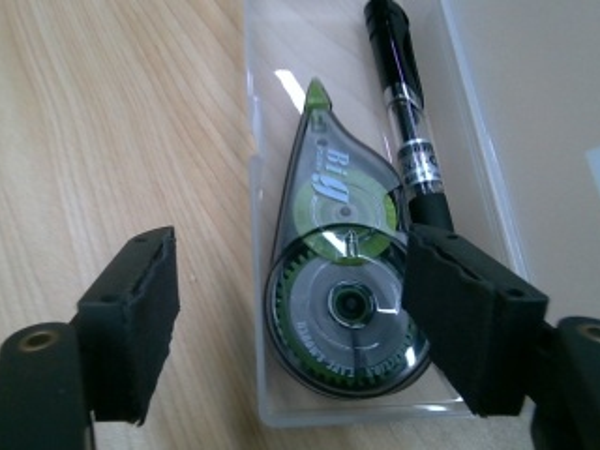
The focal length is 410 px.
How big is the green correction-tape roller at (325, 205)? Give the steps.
Real size ≈ 9.9 cm
Opposite edges: (307, 96), (357, 397)
Apparent size = sqrt((357 - 307)^2 + (397 - 96)^2) = 305 px
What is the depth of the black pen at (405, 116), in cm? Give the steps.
Real size ≈ 1.1 cm
Opposite edges: (391, 119), (422, 113)
Apparent size = sqrt((422 - 391)^2 + (119 - 113)^2) = 32 px
Depth = focal length * real size / apparent size = 410 * 1.1 / 32 = 14.1 cm
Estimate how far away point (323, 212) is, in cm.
12.7
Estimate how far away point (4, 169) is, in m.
0.141
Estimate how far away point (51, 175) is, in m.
0.140
